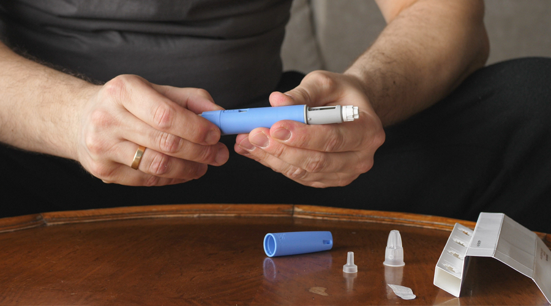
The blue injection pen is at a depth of 20.5 inches.
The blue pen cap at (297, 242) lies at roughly 20.5 inches from the camera.
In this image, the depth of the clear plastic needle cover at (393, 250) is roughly 19.8 inches.
